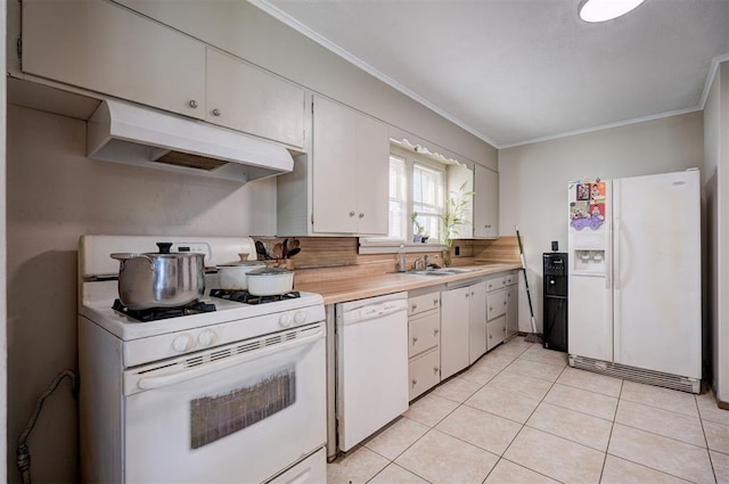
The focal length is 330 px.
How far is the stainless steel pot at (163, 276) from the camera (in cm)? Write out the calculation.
Edges: (110, 256), (204, 256)
True size ≈ 32.8 cm
Size in the image = 204 − 110 = 94 px
Depth = focal length × true size / size in the image = 330 × 32.8 / 94 = 115.1 cm
